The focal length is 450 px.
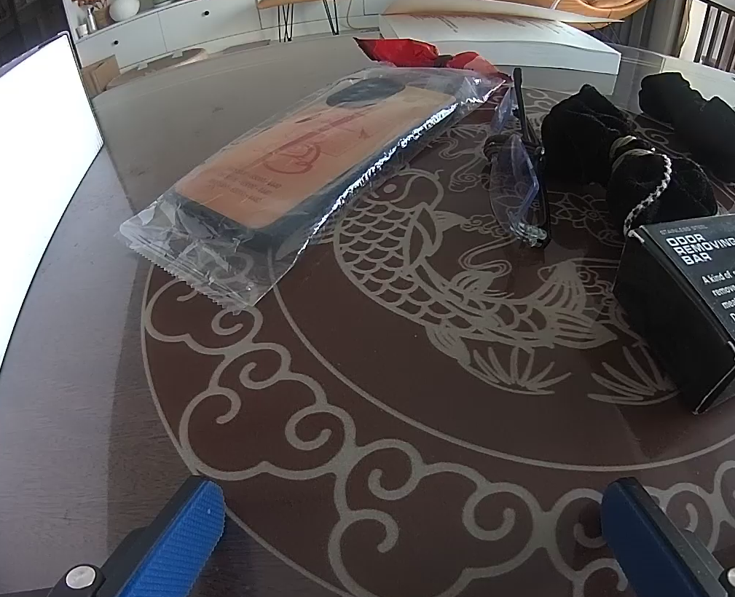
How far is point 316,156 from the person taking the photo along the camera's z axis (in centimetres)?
19.5

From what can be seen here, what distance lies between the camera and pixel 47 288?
173 millimetres

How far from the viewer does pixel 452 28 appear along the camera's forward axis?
0.307 m

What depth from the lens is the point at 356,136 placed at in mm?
205

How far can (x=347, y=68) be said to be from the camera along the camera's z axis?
12.17 inches

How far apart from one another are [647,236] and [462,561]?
106 millimetres

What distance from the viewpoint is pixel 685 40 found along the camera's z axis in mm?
1365

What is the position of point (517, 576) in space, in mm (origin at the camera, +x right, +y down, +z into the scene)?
(34, 64, 85)

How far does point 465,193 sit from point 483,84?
11.2 cm

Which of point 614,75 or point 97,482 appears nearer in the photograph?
point 97,482

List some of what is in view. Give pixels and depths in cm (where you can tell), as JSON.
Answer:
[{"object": "round glass-topped table", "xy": [422, 432]}, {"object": "cord", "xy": [668, 173]}, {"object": "red wrapper", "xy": [414, 50], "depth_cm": 27.2}, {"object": "clear plastic bag", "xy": [305, 170]}, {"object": "large white flat box", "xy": [494, 36], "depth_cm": 29.2}]

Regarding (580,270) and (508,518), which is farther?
(580,270)

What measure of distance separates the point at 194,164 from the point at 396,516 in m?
0.207

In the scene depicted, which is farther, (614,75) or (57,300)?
(614,75)

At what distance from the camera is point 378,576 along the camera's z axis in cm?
8.9

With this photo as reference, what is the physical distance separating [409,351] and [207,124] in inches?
8.65

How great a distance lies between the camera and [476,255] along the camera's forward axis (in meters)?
0.158

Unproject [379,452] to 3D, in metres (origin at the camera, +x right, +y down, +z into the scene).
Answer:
(0.003, 0.040, 0.111)
